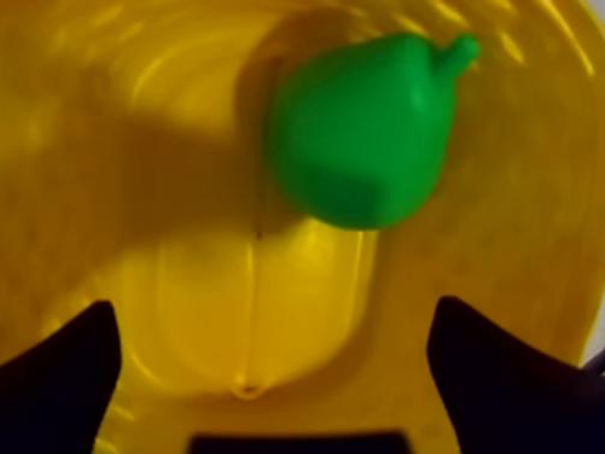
1. Which is nearer to us in this shot, the spot at pixel (234,383) or the spot at pixel (255,35)? Tell me briefly.
It looks like the spot at pixel (255,35) is nearer.
2. the spot at pixel (419,377) or the spot at pixel (502,258) nearer to camera
Tell me briefly.
The spot at pixel (502,258), it seems.
3. How much distance separates the camera from the spot at pixel (56,232)? Report lengths in metres. Tell me briefly.
Roughly 0.143 m.
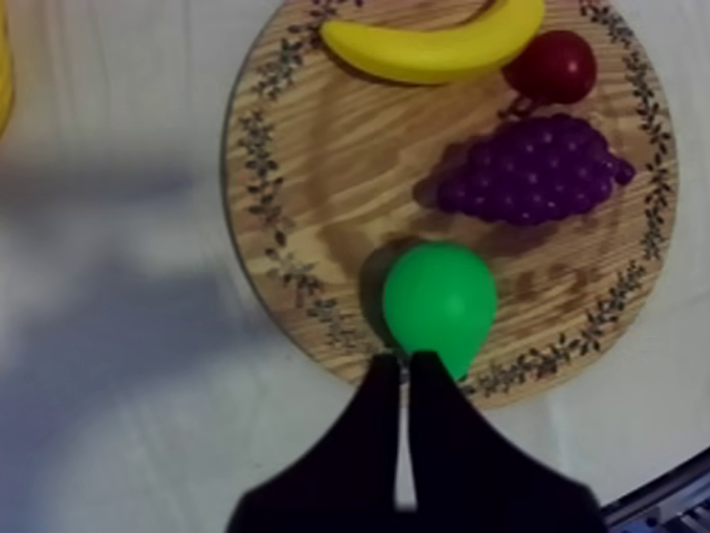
4. the spot at pixel (95,253) or the spot at pixel (639,64) nearer to camera
Tell me briefly.
The spot at pixel (95,253), it seems.
5. How much distance separates the camera from the spot at pixel (260,318)? Report lengths in metres. Tell me briefly.
Roughly 0.335 m.
